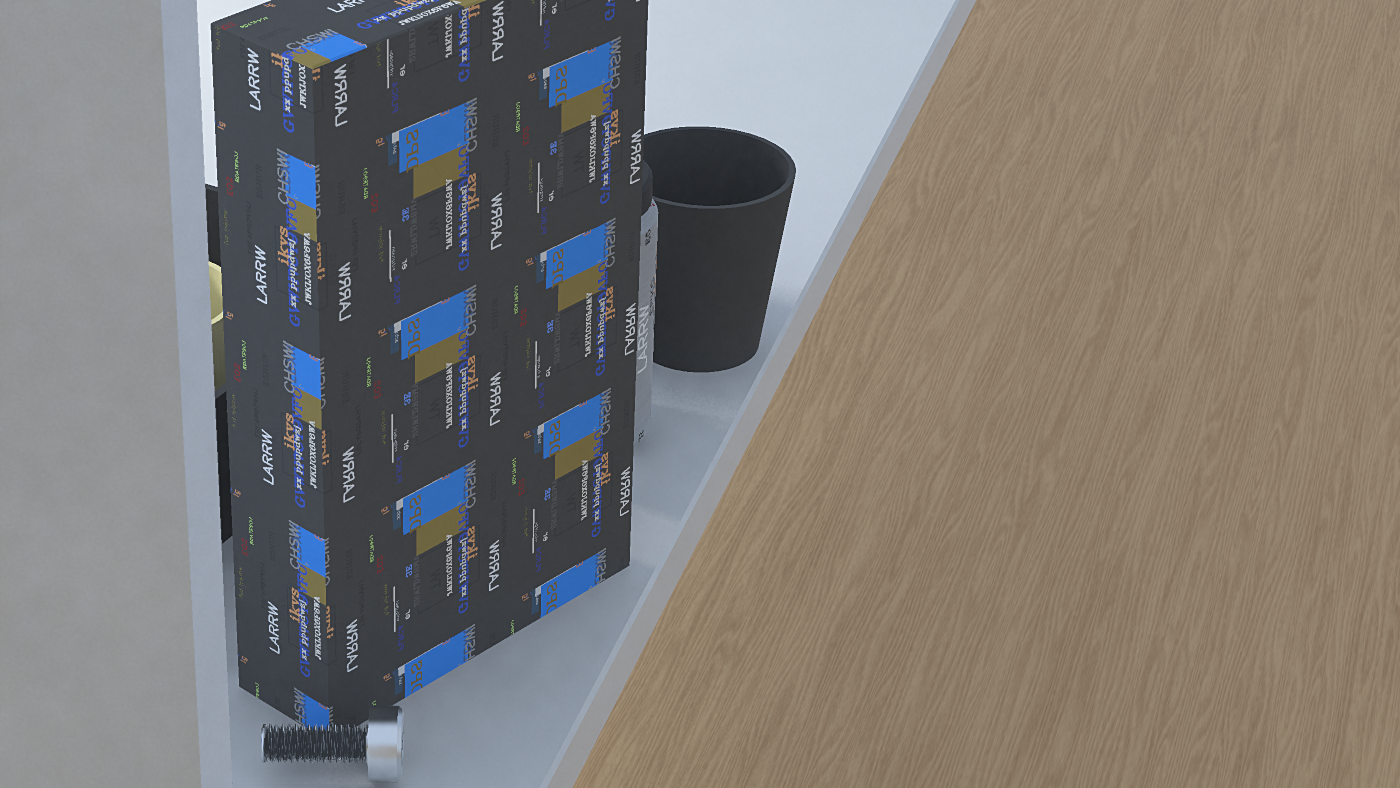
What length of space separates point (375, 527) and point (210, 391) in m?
0.453

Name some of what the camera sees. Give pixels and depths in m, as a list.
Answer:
- box (423, 329): 1.235 m
- cup (715, 242): 1.507 m

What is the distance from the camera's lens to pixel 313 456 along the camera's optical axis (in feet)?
4.005

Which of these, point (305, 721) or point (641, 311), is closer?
point (305, 721)

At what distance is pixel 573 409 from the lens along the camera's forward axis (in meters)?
1.330

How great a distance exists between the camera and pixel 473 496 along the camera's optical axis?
129.9 cm

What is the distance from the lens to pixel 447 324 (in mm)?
1245

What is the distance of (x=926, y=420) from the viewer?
8.844 feet

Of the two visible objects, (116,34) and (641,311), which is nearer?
(116,34)

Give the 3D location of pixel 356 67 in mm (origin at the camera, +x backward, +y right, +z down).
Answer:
(-1151, -125, -118)

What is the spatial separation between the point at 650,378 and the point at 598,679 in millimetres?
196

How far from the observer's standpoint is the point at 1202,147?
3.173m

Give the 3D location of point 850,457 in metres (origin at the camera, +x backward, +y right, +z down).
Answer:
(-2.639, 0.125, 0.053)

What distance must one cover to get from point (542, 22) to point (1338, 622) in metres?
1.393

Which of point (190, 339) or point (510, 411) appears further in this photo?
point (510, 411)

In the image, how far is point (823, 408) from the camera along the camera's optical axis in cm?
270.6

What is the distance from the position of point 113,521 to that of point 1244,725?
1634 mm

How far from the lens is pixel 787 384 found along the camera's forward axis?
8.984ft
